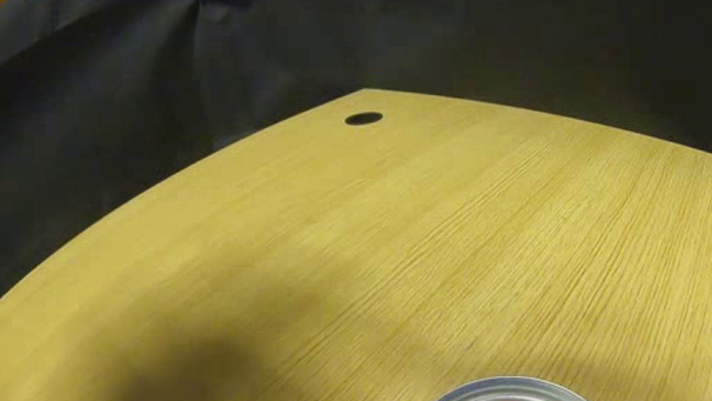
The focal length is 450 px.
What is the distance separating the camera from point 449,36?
1.743ft

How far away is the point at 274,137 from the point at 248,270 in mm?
303

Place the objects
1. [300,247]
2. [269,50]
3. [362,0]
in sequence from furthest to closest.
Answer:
[269,50]
[362,0]
[300,247]

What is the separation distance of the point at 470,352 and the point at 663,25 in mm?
401

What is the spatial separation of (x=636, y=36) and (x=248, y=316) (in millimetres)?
463

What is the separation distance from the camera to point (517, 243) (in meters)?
0.310

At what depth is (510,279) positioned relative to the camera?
27.7cm

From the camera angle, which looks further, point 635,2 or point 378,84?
point 378,84

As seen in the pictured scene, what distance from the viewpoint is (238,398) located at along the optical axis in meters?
0.234

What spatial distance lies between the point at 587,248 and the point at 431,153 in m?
0.219

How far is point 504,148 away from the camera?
452 mm

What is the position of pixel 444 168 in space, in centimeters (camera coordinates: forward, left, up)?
(43.4, -8.6, 3.6)

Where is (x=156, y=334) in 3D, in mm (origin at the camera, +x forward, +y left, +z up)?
(301, 161, -101)

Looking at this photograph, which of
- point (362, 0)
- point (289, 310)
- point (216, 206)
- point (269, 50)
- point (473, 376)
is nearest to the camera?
point (473, 376)

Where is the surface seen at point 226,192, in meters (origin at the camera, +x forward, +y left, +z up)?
(0.485, 0.147, 0.016)

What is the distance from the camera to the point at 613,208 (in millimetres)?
323

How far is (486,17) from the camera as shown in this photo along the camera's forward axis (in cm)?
47.9

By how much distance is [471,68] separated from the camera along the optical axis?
54.4 centimetres

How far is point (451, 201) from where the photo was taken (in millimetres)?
379

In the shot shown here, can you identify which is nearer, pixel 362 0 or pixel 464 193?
pixel 464 193

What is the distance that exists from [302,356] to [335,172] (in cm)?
25.2

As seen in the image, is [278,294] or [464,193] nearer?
[278,294]

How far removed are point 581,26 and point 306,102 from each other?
0.476 m
